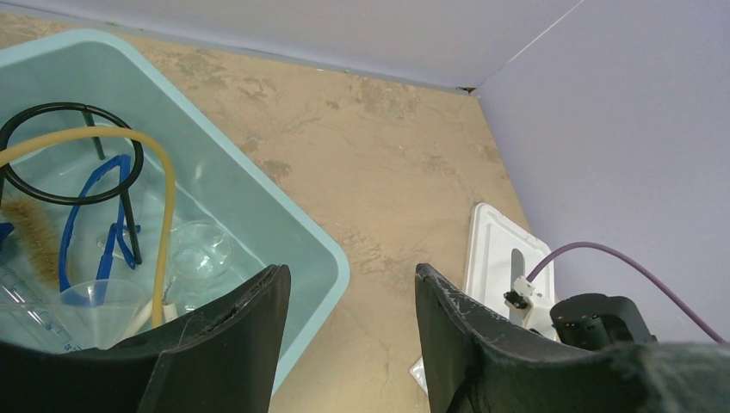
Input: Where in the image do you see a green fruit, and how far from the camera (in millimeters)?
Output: green fruit not visible
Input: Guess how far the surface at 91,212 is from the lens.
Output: 358 mm
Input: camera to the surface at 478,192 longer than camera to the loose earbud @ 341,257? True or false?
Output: not found
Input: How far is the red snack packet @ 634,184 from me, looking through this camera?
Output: red snack packet not visible
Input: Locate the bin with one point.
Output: 330,258
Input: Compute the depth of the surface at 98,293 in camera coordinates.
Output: 293 mm
